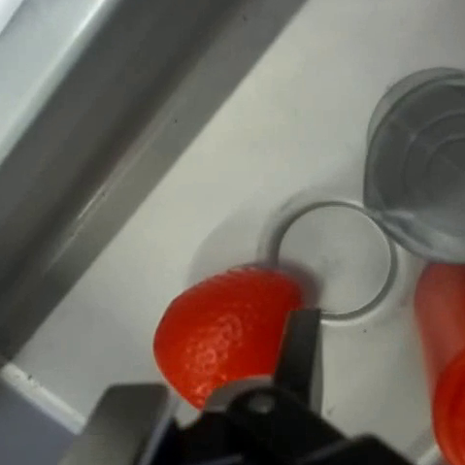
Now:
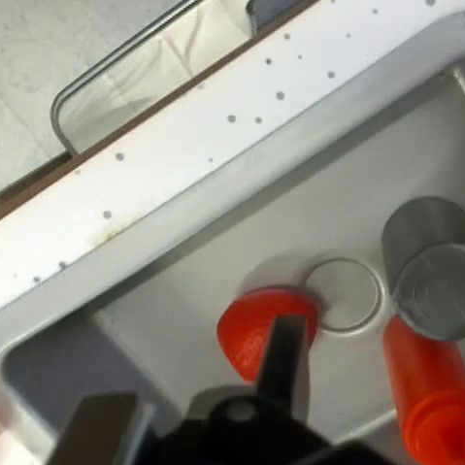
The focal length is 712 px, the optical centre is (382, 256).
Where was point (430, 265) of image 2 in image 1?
[416, 128]
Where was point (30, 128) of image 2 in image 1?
hidden
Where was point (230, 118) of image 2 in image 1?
out of view
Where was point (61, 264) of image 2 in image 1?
out of view
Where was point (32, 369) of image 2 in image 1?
out of view
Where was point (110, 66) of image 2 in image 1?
out of view
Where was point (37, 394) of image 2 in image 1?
out of view
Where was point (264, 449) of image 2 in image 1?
on the gripper
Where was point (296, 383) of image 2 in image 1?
on the gripper
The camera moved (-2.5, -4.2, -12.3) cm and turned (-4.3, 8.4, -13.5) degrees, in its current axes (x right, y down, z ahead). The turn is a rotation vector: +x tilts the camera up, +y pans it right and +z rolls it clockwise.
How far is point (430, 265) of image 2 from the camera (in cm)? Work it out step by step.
Match in image 1: (416, 128)
Lens distortion: small
Corrected for the turn = (416, 128) rotated by (4.3, -8.4, 13.5) degrees = (348, 72)
Parallax in y = 72 − 265 = -193 px
Pixels from centre = 72 − 256 = -184 px
Depth = (focal length × move down − pixels from centre × move ahead) / parallax = (712 × (-4.2) − (-184) × (-12.3)) / (-193) = (-2990.4 − 2263.2) / (-193) = -5253.6 / (-193) = 27.2 cm
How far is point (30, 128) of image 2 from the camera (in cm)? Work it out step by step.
Match in image 1: hidden, so can't triangulate
Depth by eye ≈ 78.9 cm
